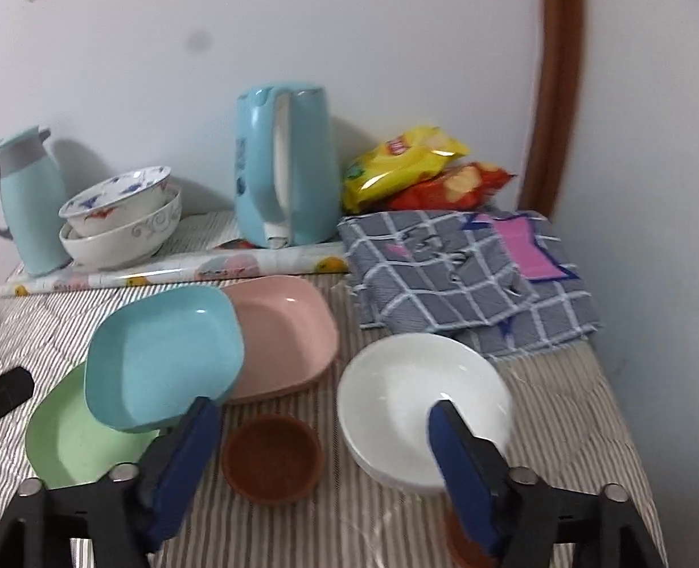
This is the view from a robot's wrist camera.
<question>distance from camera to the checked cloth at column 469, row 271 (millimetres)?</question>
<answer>361 millimetres</answer>
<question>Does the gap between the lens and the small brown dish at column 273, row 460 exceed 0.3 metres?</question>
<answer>nope</answer>
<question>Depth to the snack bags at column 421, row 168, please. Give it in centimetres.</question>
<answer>43.6 centimetres</answer>
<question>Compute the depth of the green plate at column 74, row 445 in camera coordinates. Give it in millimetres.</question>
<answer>221 millimetres</answer>
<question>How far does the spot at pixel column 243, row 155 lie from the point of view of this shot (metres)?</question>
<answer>0.381 metres</answer>
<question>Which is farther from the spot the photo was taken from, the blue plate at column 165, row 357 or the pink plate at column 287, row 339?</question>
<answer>the pink plate</answer>
